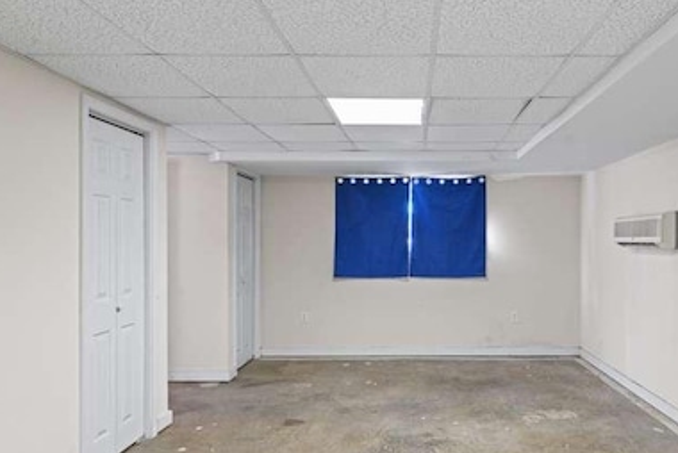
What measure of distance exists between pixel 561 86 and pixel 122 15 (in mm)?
2143

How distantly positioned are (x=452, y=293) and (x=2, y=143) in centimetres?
476

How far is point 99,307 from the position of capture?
11.0 feet

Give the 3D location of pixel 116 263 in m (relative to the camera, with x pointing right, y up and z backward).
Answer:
(-1.39, -0.25, -3.57)

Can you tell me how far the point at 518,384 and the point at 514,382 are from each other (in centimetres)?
7

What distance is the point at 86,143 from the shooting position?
3.20 metres

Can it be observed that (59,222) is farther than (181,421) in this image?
No

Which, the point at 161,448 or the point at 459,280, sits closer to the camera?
the point at 161,448

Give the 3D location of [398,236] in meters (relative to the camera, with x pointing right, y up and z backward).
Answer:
(0.77, -0.13, -6.32)

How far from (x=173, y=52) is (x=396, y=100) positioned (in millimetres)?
1280

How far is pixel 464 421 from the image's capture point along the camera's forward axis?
3.88 metres

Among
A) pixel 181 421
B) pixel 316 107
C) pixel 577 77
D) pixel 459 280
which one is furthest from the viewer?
pixel 459 280

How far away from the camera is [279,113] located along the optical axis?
360 centimetres

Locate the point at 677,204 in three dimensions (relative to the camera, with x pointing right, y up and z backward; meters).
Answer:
(2.60, 0.18, -3.64)

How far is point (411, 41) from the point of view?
2.28 m

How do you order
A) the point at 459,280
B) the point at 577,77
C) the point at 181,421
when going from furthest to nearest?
1. the point at 459,280
2. the point at 181,421
3. the point at 577,77

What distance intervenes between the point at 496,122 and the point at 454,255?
9.32ft

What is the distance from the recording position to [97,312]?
333 centimetres

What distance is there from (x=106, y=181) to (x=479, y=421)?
10.2 feet

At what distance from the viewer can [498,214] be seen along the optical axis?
6.17 meters

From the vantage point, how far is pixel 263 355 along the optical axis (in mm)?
6425

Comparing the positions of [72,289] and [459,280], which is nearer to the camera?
[72,289]

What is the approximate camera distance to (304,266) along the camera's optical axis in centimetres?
649
